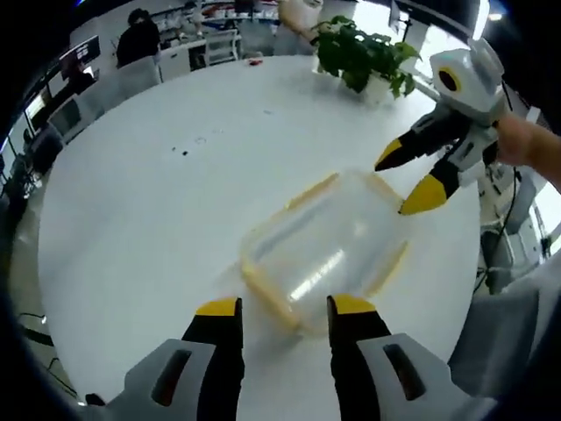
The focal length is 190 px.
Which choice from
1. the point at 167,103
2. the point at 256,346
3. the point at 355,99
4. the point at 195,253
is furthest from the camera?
the point at 355,99

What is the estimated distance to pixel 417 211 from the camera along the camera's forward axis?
0.138m

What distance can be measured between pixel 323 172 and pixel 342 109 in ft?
0.926

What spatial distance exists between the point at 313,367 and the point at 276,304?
3.43 inches

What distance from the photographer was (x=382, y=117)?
47.1cm

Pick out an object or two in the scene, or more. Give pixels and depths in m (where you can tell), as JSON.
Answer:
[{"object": "white round table", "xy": [140, 210], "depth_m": 0.217}, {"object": "clear plastic container", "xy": [323, 253]}]

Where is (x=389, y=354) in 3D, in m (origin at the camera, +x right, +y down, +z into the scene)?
(0.038, 0.052, 0.044)

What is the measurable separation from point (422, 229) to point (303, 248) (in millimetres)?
223

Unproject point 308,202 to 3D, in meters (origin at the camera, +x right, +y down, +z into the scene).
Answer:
(0.032, -0.012, 0.260)

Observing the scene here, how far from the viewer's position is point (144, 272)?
6.87 inches

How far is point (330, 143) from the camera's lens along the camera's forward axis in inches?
13.48

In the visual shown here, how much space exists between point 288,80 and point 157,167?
20.59 inches

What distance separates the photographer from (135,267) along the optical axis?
174 mm

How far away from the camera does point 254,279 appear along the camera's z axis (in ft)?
0.638

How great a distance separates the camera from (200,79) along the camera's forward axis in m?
0.514

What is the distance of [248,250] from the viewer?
213 mm

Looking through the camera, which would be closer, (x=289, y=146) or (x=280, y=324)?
(x=280, y=324)

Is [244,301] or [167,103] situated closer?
[244,301]
